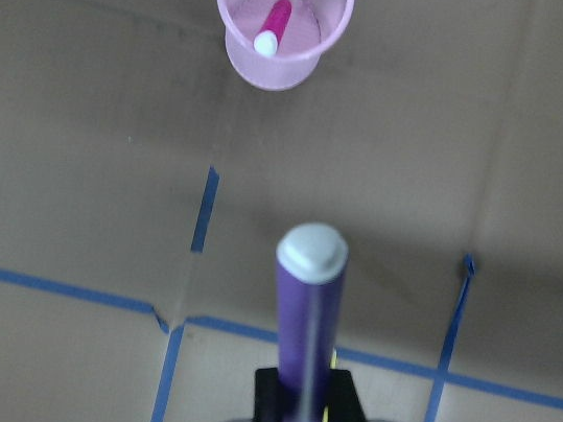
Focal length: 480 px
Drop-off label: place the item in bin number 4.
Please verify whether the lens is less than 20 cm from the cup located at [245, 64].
No.
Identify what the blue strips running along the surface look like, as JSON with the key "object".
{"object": "tape"}
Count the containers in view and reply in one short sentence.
There is one container in view.
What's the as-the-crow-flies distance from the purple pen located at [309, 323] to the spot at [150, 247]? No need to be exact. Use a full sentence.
The estimated distance from the spot at [150, 247] to the purple pen located at [309, 323] is 32 cm.
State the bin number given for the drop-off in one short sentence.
The item should go in bin number 4.
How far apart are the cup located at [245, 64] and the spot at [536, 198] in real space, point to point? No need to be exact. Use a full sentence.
From the cup located at [245, 64] to the spot at [536, 198] it is 28 cm.
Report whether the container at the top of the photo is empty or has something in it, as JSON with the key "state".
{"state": "has something in it"}
